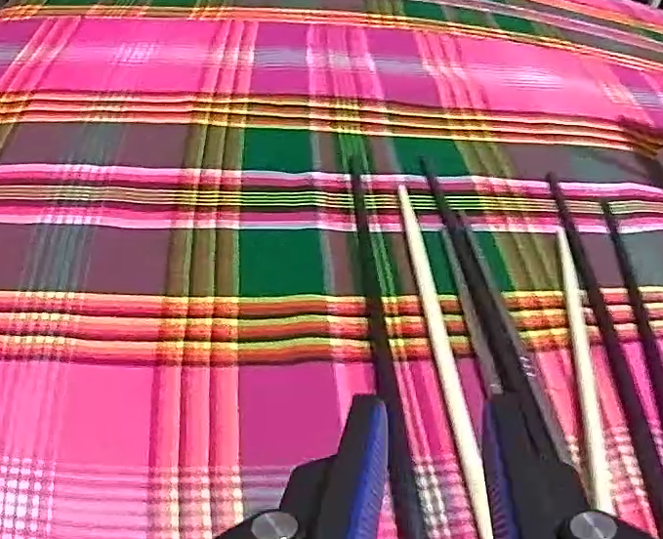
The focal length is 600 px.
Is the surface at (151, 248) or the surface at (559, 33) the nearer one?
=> The surface at (151, 248)
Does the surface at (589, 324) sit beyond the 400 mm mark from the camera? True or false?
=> False
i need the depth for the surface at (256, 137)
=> About 302 mm
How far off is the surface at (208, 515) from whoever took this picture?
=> About 172 mm
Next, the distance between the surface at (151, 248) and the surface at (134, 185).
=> About 42 mm
